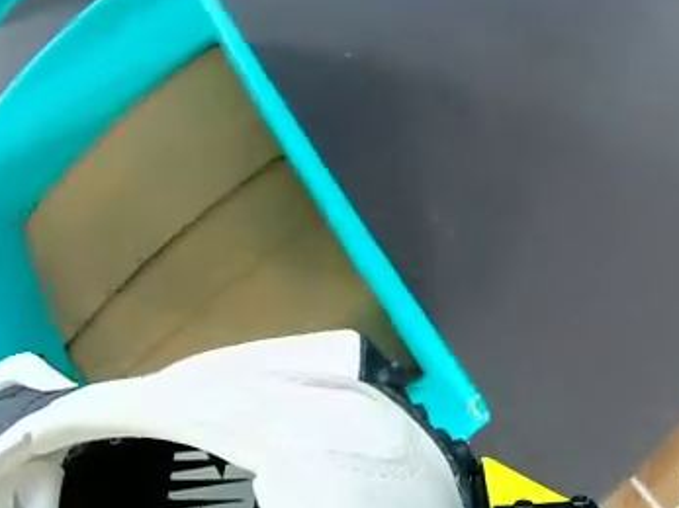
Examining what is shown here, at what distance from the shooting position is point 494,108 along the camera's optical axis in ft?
1.103

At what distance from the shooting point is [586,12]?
340 millimetres

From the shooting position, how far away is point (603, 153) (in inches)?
12.86

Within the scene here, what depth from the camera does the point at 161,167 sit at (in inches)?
13.56

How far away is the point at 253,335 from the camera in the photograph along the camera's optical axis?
12.84 inches

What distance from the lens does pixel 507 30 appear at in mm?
342

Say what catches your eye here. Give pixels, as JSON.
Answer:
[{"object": "shoebox", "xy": [308, 196]}, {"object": "shoe", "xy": [239, 467]}]

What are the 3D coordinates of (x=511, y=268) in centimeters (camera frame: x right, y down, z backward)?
(14.3, 1.1, -32.4)

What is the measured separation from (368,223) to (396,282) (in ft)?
0.488

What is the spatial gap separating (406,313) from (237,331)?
184 mm

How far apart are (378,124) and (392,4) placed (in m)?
0.134

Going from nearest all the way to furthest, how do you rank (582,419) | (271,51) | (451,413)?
(451,413), (582,419), (271,51)

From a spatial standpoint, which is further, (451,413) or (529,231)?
(529,231)

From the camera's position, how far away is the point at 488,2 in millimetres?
346

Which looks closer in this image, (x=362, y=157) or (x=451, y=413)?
(x=451, y=413)

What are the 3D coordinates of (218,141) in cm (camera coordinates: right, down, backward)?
(-10.9, -9.7, -34.3)

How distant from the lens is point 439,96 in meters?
0.340

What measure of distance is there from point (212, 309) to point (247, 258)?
0.167 ft
